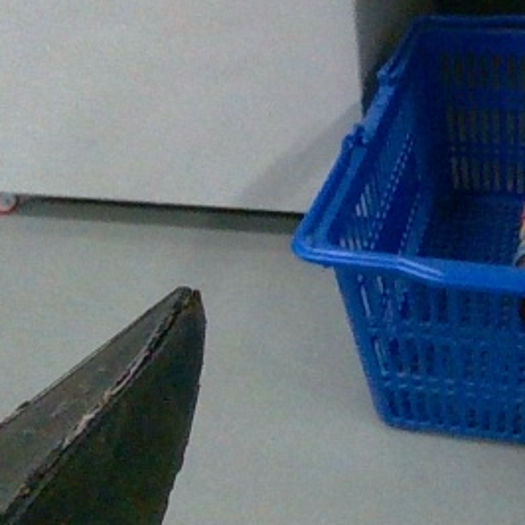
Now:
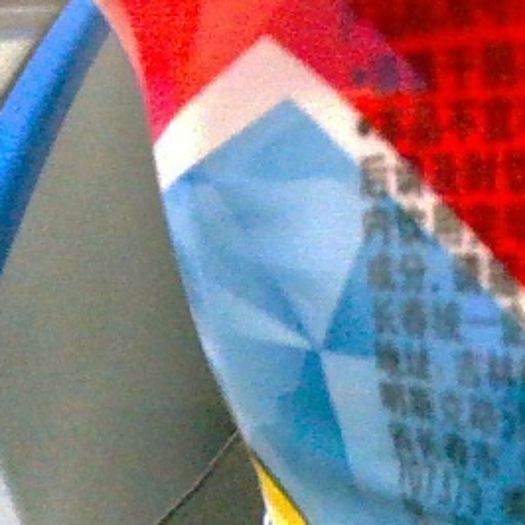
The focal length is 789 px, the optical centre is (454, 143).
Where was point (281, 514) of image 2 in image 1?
moved
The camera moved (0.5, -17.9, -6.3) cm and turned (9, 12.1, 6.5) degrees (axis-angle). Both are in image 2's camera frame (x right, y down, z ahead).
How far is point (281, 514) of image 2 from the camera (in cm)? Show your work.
Match in image 1: it moved, so can't triangulate
Depth by eye: about 6.4 cm
